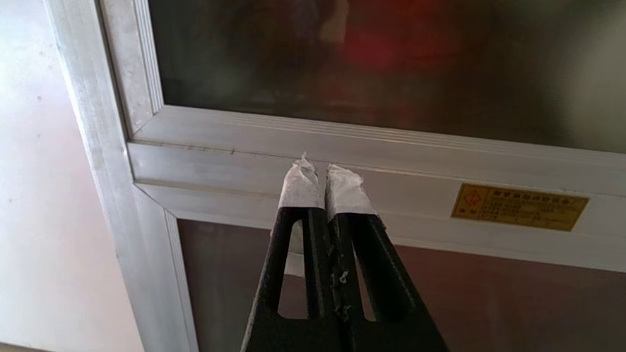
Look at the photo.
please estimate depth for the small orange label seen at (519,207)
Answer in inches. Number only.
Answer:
14.1
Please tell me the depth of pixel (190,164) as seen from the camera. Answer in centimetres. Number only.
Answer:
36.6
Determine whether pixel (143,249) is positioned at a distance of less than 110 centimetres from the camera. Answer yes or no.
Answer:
yes
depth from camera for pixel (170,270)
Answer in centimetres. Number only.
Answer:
44.6
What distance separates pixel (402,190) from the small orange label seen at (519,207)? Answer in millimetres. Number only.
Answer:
89
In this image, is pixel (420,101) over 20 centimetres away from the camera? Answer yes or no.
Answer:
yes
